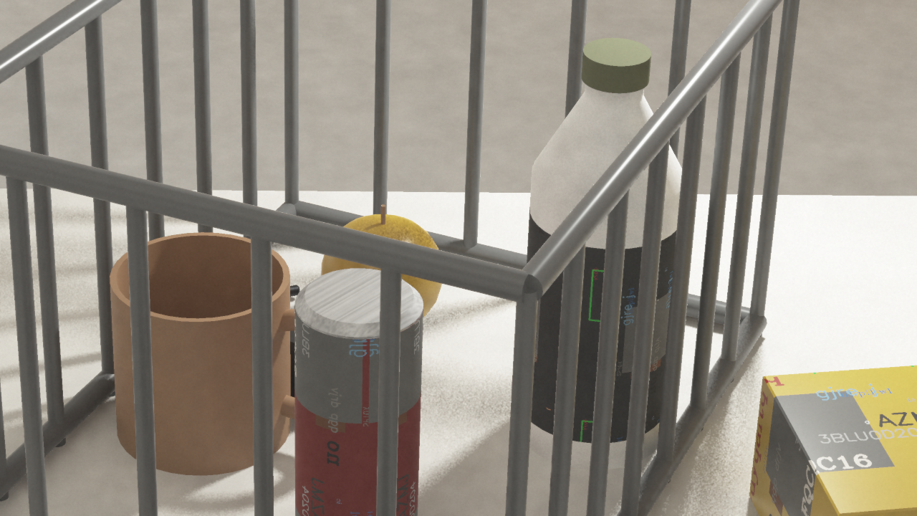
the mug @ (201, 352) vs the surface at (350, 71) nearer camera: the mug @ (201, 352)
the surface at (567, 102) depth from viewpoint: 119 cm
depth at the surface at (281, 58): 301 cm
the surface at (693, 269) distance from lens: 126 cm
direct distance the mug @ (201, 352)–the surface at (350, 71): 195 cm
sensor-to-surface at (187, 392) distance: 106 cm
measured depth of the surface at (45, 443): 108 cm
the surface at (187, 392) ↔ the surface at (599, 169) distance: 21 cm
